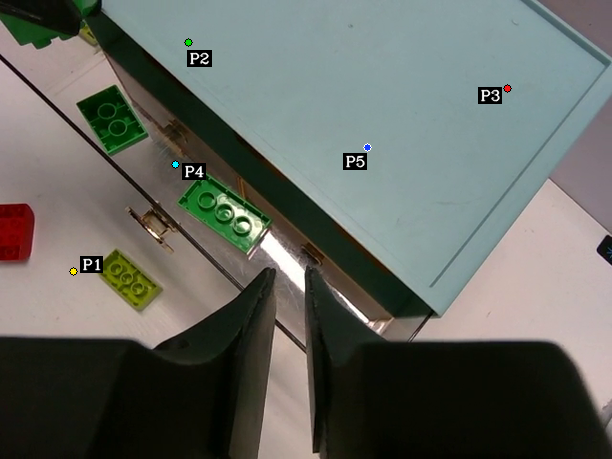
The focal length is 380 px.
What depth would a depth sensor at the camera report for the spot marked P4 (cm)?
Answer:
45.7
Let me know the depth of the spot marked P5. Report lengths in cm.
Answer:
23.0
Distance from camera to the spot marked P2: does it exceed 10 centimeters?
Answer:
yes
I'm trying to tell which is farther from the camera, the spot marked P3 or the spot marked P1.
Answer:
spot marked P1
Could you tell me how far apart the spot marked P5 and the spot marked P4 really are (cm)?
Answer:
30.3
